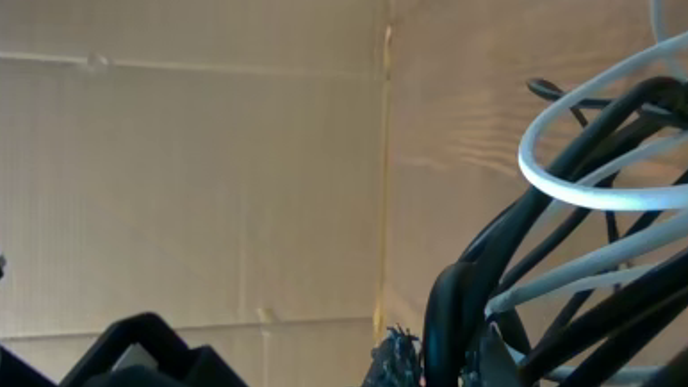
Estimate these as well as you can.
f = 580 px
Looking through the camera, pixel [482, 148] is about 0.555 m away.
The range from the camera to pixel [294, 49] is 0.878 m.
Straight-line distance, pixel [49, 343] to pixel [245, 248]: 0.292 m.
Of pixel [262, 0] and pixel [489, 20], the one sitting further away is pixel [262, 0].
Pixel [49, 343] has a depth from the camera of 0.878 m.
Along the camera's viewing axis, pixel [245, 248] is 0.901 m out.
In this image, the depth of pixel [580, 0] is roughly 0.387 m.
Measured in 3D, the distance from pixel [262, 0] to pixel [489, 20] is 0.430 m.
